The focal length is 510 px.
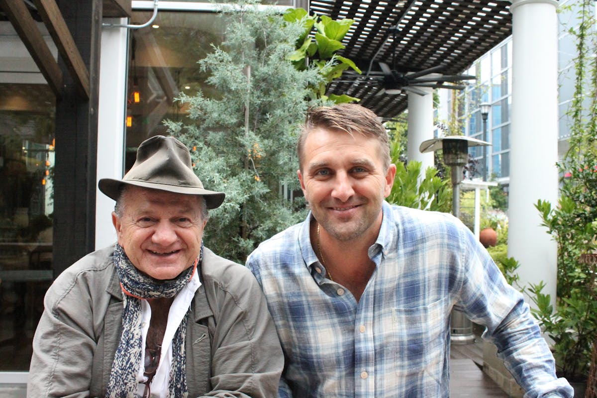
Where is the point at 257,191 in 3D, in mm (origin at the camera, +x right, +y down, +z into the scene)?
(-287, -51, 3598)

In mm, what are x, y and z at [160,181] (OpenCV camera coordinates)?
(-436, -54, 1610)

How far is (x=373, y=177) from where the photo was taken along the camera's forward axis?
165 cm

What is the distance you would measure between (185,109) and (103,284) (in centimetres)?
277

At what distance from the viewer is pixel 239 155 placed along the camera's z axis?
3.75m

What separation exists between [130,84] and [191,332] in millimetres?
3245

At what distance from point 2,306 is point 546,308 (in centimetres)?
429

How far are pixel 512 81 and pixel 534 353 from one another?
4451mm

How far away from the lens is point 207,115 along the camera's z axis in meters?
3.77

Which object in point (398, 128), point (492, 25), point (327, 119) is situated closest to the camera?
point (327, 119)

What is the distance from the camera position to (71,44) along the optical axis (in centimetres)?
327

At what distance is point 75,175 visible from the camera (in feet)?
11.7

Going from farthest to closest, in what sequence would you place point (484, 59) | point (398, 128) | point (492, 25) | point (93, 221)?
point (484, 59), point (398, 128), point (492, 25), point (93, 221)

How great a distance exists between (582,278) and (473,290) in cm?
296

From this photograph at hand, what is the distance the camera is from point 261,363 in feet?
5.21

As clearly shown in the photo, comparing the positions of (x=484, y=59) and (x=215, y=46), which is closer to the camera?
(x=215, y=46)

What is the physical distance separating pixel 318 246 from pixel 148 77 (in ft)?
10.4

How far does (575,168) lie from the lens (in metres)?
4.38

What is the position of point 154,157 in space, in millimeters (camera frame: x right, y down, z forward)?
(-476, -138, 1685)

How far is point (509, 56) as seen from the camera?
3189 centimetres

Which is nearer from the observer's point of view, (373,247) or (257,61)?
(373,247)

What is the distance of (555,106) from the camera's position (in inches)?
198

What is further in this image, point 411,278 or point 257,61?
point 257,61
